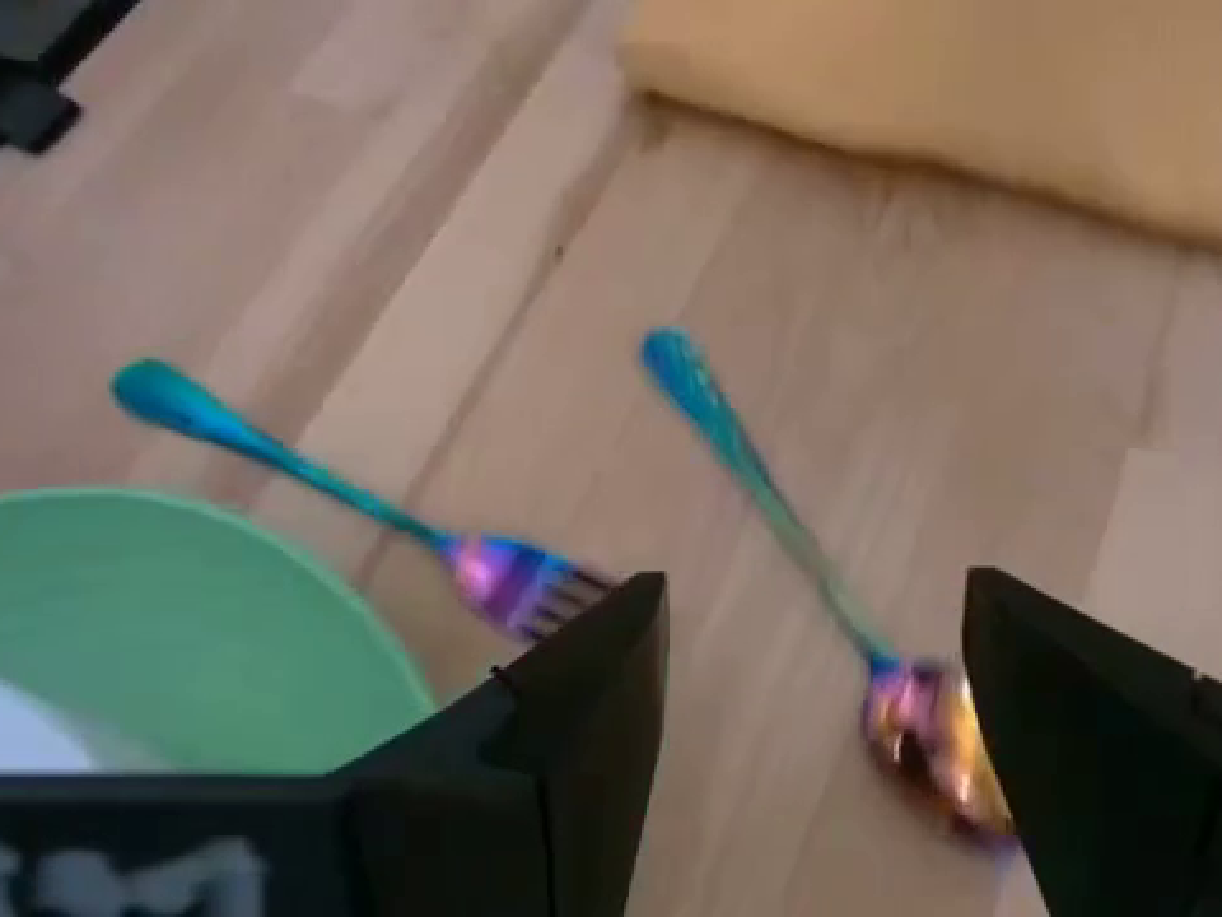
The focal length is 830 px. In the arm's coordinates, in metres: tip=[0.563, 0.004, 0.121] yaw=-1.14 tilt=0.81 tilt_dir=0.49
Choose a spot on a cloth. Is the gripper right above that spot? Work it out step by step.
Cloth: pixel (1185, 113)
Spot straight below the gripper: (801, 731)
Error right in the image ≈ 0.126 m
Error up in the image ≈ 0.180 m
Image right, in the arm's axes = (cos(yaw), sin(yaw)) = (cos(-1.14), sin(-1.14)) = (0.418, -0.909)
Image up, in the arm's axes = (-sin(yaw), cos(yaw)) = (0.909, 0.418)
Move = error right × image right + error up × image up = 0.126 × (0.418, -0.909) + 0.180 × (0.909, 0.418) = (0.216, -0.039) m
Goal = tip + move = (0.563, 0.004) + (0.216, -0.039) = (0.779, -0.035) m
Distance to move = √(0.216² + (-0.039)²) = 0.219 m
Lined up (within 0.02 m)? 0.219 ≥ 0.02, so no
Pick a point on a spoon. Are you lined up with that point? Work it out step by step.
Spoon: pixel (920, 722)
Spot straight below the gripper: (801, 731)
Error right in the image ≈ 0.029 m
Error up in the image ≈ 0.001 m
Image right, in the arm's axes = (cos(yaw), sin(yaw)) = (cos(-1.14), sin(-1.14)) = (0.418, -0.909)
Image up, in the arm's axes = (-sin(yaw), cos(yaw)) = (0.909, 0.418)
Move = error right × image right + error up × image up = 0.029 × (0.418, -0.909) + 0.001 × (0.909, 0.418) = (0.013, -0.026) m
Goal = tip + move = (0.563, 0.004) + (0.013, -0.026) = (0.576, -0.022) m
Distance to move = √(0.013² + (-0.026)²) = 0.029 m
Lined up (within 0.02 m)? 0.029 ≥ 0.02, so no
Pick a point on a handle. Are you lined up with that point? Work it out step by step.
Handle: pixel (161, 396)
Spot straight below the gripper: (801, 731)
Error right in the image ≈ -0.203 m
Error up in the image ≈ 0.104 m
Image right, in the arm's axes = (cos(yaw), sin(yaw)) = (cos(-1.14), sin(-1.14)) = (0.418, -0.909)
Image up, in the arm's axes = (-sin(yaw), cos(yaw)) = (0.909, 0.418)
Move = error right × image right + error up × image up = -0.203 × (0.418, -0.909) + 0.104 × (0.909, 0.418) = (0.010, 0.228) m
Goal = tip + move = (0.563, 0.004) + (0.010, 0.228) = (0.573, 0.232) m
Distance to move = √(0.010² + 0.228²) = 0.228 m
Lined up (within 0.02 m)? 0.228 ≥ 0.02, so no
